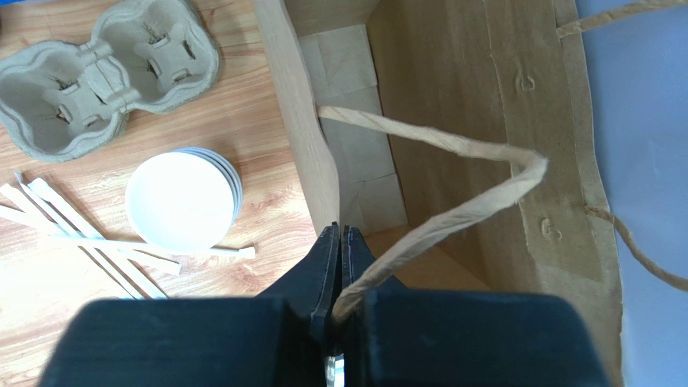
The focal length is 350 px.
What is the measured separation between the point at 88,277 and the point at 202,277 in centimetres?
13.4

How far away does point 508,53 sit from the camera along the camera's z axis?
17.1 cm

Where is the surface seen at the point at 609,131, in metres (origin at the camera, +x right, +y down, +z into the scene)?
(0.104, -0.023, 0.132)

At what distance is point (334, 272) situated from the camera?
9.4 cm

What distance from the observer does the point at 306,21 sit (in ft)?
1.26

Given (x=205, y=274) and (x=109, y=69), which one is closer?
(x=109, y=69)

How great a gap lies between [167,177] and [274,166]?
15.6cm

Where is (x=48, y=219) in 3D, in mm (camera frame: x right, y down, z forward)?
(-335, 31, 395)

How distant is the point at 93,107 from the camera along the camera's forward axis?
0.38 metres

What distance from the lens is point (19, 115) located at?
0.34m

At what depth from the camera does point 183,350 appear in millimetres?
31

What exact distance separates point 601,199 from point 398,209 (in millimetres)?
319

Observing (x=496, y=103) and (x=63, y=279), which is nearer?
(x=496, y=103)

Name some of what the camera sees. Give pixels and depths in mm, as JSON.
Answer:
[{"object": "brown paper bag", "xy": [485, 97], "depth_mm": 203}]

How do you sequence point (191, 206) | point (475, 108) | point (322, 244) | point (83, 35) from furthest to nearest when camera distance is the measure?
point (83, 35)
point (191, 206)
point (475, 108)
point (322, 244)

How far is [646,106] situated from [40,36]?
51.7 cm

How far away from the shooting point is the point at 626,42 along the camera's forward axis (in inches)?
4.62

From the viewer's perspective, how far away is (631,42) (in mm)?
116
